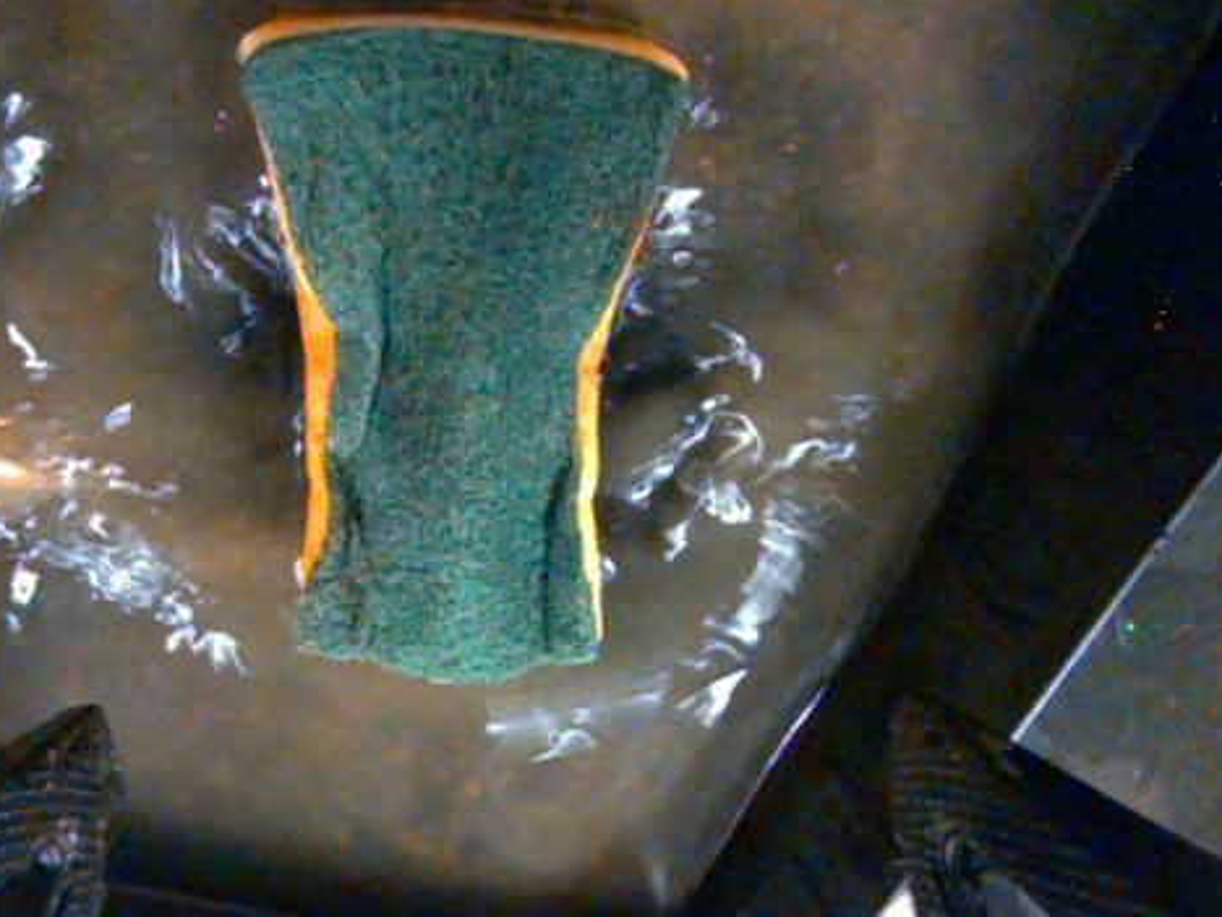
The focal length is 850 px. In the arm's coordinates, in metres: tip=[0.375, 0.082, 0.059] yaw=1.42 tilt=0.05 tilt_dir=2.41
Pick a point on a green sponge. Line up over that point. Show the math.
Green sponge: at (468, 134)
Going straight down, the gripper lands at: (497, 588)
Gap right in the picture ≈ -0.004 m
Gap up in the picture ≈ 0.063 m
Picture right, in the arm's axes = (cos(yaw), sin(yaw)) = (cos(1.42), sin(1.42)) = (0.150, 0.989)
Picture up, in the arm's axes = (-sin(yaw), cos(yaw)) = (-0.989, 0.150)
Move = gap right × picture right + gap up × picture up = -0.004 × (0.150, 0.989) + 0.063 × (-0.989, 0.150) = (-0.063, 0.005) m
New position = tip + move = (0.375, 0.082) + (-0.063, 0.005) = (0.312, 0.087) m
Length of the move = √((-0.063)² + 0.005²) = 0.063 m
Already lined up (within 0.02 m)? 0.063 ≥ 0.02, so no
